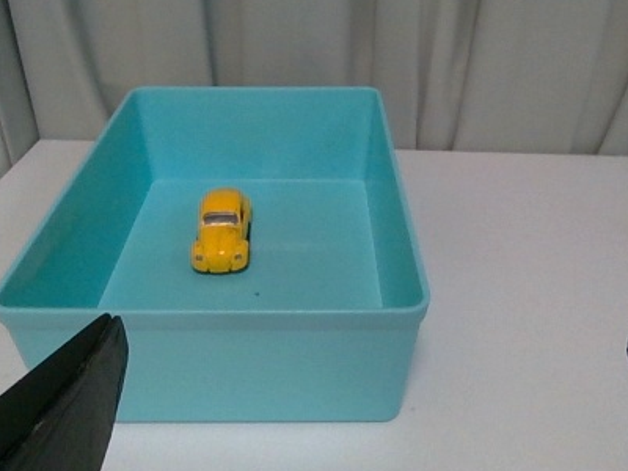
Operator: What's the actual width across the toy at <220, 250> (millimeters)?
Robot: About 42 mm.
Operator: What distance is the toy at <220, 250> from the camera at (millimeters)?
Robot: The toy at <220, 250> sits about 498 mm away.
